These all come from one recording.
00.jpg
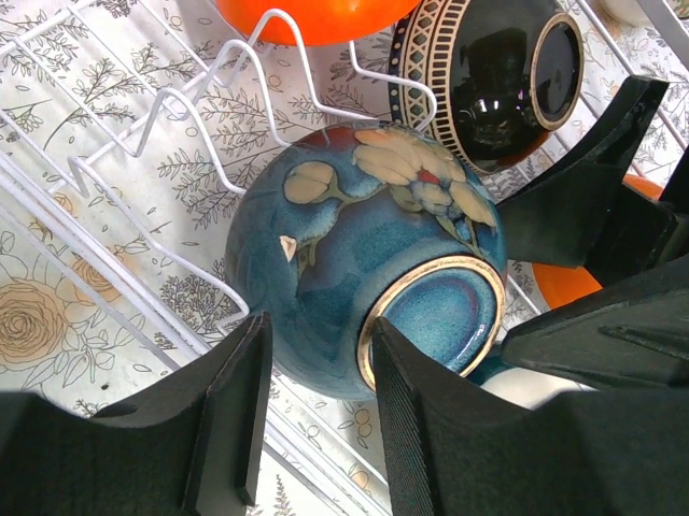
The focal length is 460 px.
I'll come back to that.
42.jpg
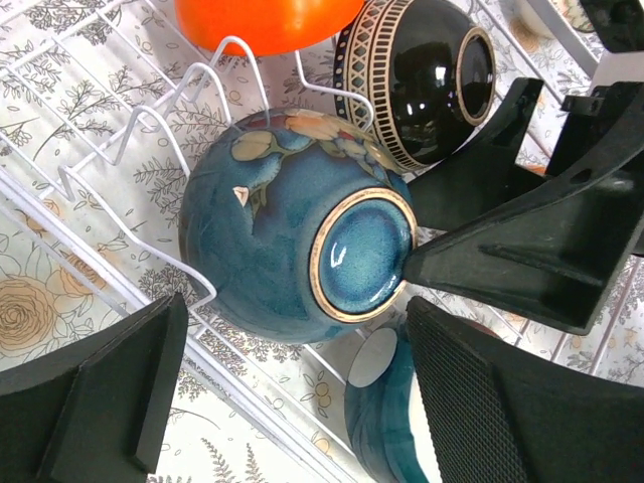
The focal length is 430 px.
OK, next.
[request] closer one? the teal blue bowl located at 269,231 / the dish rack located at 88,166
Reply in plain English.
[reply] That would be the teal blue bowl.
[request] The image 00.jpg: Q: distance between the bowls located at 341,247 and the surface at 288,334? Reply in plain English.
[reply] 3.6cm
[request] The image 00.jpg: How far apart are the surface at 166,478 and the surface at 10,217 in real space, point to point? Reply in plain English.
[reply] That's roughly 21.5cm.
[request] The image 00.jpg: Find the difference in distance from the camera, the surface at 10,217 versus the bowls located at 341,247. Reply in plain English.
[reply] 6.3cm, approximately.
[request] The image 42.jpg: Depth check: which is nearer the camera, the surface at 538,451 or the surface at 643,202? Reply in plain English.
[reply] The surface at 538,451 is the nearer one.
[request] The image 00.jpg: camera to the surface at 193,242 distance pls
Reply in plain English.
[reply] Approximately 24.9cm.
